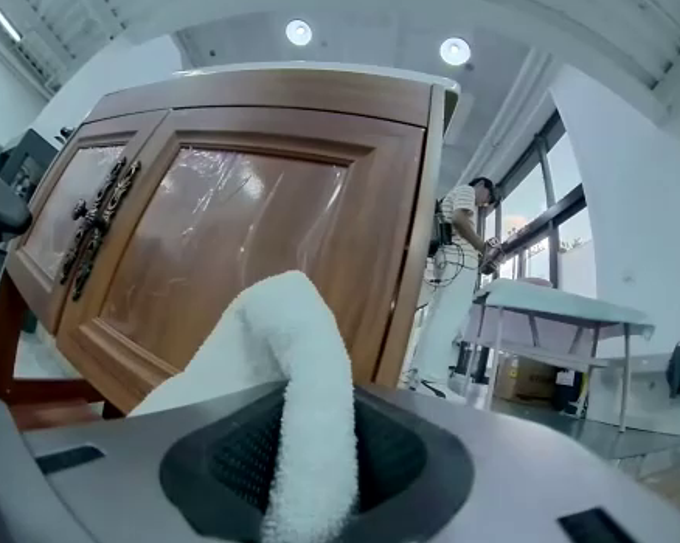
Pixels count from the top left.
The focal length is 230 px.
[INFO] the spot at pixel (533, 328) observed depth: 1325 mm.
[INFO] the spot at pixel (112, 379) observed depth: 119 mm.
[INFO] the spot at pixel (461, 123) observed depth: 4494 mm.
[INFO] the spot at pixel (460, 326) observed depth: 1331 mm.
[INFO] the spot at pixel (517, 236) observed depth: 3952 mm.
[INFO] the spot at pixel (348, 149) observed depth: 170 mm.
